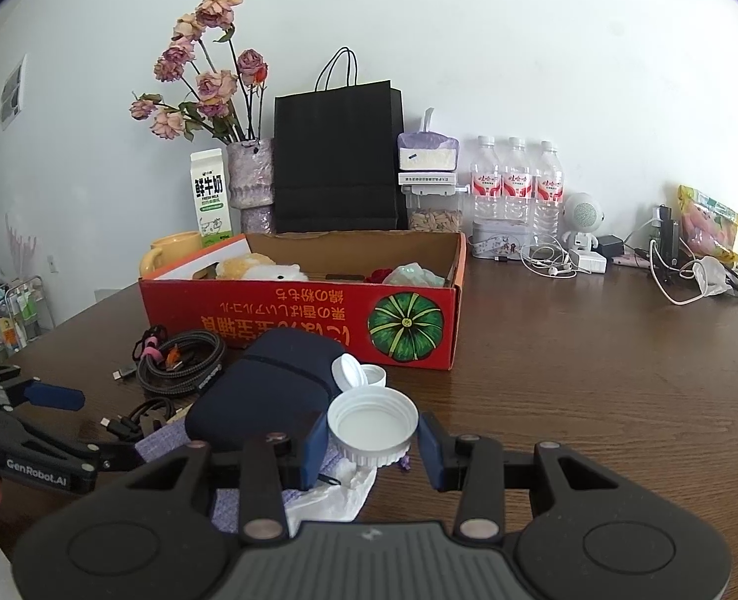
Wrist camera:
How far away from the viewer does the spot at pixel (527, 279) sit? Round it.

Approximately 0.51 m

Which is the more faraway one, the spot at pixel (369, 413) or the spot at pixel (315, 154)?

The spot at pixel (315, 154)

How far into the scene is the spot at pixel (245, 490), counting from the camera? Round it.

Approximately 0.06 m

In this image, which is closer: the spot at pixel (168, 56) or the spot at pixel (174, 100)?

The spot at pixel (168, 56)

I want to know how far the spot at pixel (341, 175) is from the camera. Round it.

Approximately 0.68 m

